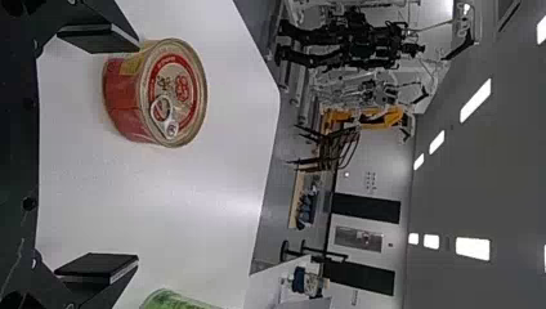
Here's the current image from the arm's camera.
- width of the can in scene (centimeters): 7.9
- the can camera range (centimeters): 18.6
